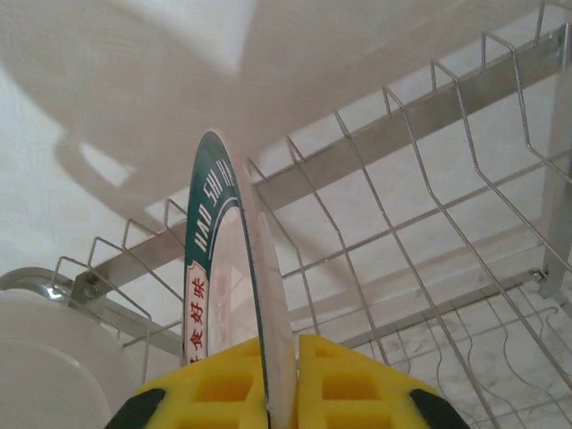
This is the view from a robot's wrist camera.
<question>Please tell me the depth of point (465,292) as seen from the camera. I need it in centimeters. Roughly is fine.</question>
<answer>about 43 centimeters</answer>
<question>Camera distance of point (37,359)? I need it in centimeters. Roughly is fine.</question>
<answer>about 18 centimeters</answer>
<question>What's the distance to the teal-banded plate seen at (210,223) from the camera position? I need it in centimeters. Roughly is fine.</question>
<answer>about 16 centimeters</answer>
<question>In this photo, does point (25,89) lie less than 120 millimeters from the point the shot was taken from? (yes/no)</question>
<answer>no</answer>
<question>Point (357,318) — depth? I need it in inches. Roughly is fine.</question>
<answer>about 19 inches</answer>
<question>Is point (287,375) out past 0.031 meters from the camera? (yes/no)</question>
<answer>yes</answer>
